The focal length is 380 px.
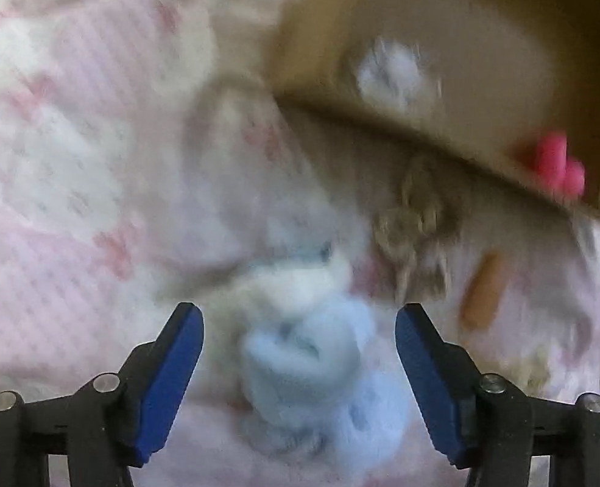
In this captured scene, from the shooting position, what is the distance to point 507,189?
0.22m

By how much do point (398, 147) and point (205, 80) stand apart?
0.11 meters

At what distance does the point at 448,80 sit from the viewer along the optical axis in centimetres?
21.2

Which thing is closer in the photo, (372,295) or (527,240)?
(372,295)

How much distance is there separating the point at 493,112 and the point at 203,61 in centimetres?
19.4

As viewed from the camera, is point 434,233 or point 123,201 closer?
point 123,201

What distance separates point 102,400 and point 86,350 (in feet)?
0.26

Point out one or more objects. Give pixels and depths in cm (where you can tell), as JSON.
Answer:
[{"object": "beige rope toy", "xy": [415, 222]}, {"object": "orange cylinder", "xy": [483, 298], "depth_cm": 21.4}, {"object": "blue plush", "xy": [304, 367], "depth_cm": 13.7}, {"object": "pink quilt", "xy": [71, 161], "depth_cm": 14.9}]

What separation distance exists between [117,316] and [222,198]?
7.3cm

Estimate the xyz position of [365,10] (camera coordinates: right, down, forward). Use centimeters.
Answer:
(4.0, -13.8, 18.9)

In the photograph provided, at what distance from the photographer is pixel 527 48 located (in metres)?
0.22

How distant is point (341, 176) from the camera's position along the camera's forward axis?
18.9cm

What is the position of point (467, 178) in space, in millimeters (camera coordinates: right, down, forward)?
(104, -39, 213)

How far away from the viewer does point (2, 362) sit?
4.53 inches

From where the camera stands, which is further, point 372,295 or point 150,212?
point 372,295

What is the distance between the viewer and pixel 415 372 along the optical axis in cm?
9.8

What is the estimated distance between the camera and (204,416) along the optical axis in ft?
0.48

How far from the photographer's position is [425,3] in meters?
0.20
